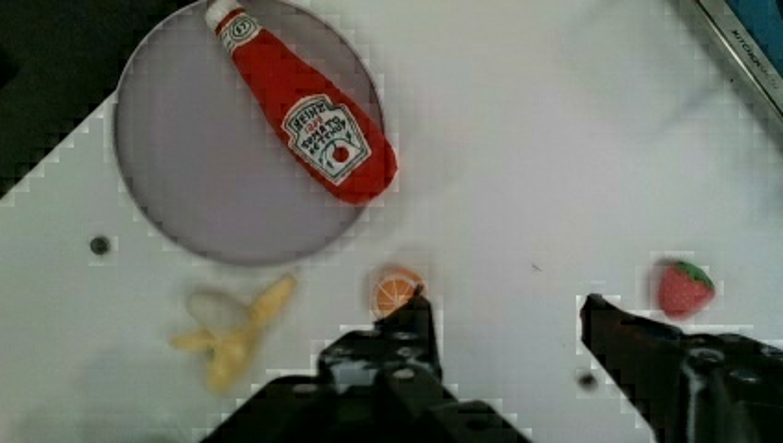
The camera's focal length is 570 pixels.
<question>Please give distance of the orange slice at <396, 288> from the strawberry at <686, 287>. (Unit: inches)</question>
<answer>10.8 in</answer>
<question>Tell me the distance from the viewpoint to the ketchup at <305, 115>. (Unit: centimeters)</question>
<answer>46.6 cm</answer>
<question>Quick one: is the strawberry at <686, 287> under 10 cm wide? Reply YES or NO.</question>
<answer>YES</answer>
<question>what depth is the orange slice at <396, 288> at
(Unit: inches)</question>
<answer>21.5 in</answer>
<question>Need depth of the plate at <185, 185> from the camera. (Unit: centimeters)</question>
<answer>53.3 cm</answer>
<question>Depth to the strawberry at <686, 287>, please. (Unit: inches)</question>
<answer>21.3 in</answer>
